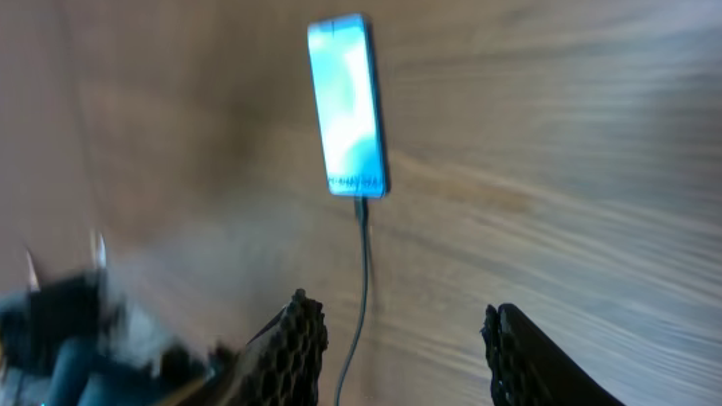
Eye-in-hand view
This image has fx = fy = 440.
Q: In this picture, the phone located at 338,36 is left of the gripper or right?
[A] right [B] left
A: B
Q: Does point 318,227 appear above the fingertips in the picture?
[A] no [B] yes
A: B
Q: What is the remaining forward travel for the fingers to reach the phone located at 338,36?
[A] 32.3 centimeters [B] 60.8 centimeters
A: A
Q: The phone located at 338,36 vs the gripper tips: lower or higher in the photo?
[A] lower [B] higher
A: B
